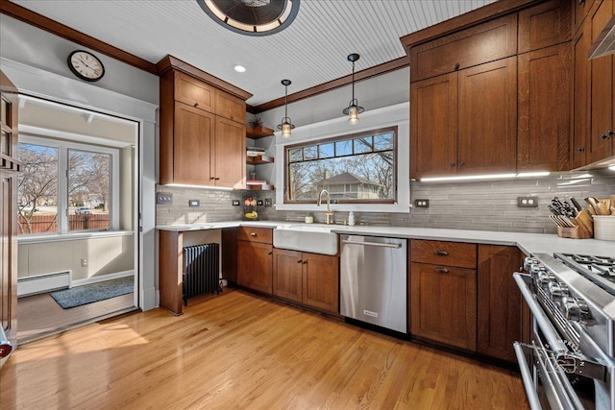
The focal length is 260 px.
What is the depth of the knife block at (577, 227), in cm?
181.3
